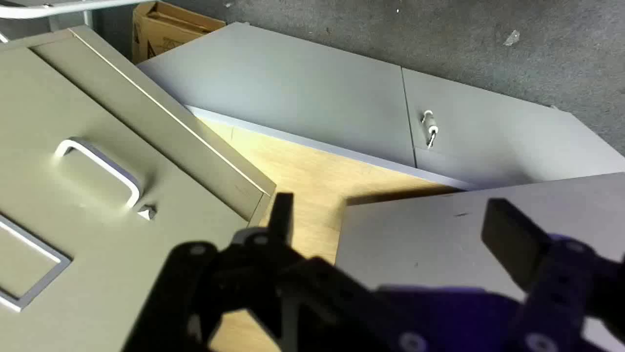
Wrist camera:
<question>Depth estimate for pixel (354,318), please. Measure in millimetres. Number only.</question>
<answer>79</answer>
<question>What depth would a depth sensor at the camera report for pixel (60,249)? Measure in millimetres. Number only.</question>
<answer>406</answer>
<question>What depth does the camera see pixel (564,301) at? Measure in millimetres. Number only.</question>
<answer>85</answer>
